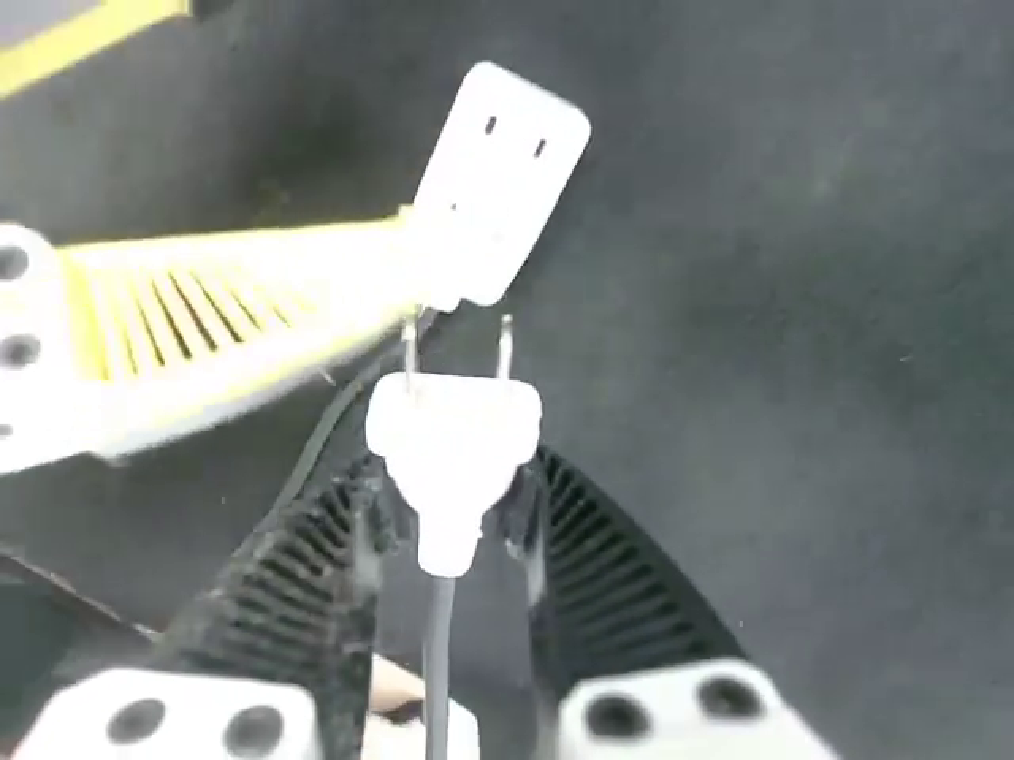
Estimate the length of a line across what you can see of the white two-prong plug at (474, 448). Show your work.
Physical span ≈ 2.8 cm
Edge pixels: (369, 448), (536, 448)
Apparent span = 536 − 369 = 167 px
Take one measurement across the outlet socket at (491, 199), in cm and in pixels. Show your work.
Physical span ≈ 3.0 cm
Edge pixels: (426, 167), (544, 226)
Apparent span = √((544 − 426)² + (226 − 167)²) = 132 px
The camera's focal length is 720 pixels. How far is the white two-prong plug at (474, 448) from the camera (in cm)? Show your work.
Depth = focal length × physical span / apparent span = 720 × 2.8 / 167 = 12.1 cm
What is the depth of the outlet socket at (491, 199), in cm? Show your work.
Depth = focal length × physical span / apparent span = 720 × 3.0 / 132 = 16.4 cm
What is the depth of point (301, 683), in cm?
8.1
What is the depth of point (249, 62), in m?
0.172
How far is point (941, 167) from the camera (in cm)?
17.6
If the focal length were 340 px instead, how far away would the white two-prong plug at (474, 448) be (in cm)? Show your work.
Depth = focal length × physical span / apparent span = 340 × 2.8 / 167 = 5.7 cm
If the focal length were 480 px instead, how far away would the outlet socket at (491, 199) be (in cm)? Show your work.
Depth = focal length × physical span / apparent span = 480 × 3.0 / 132 = 10.9 cm
